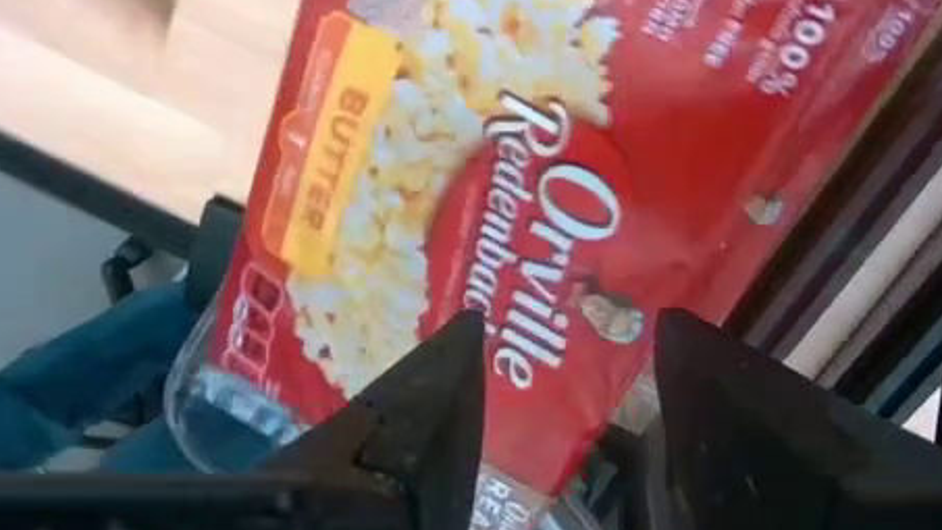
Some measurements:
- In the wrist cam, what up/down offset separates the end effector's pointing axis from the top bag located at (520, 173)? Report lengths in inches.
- 0.6 inches up
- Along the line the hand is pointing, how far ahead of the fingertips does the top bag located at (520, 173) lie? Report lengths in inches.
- ~1.7 inches
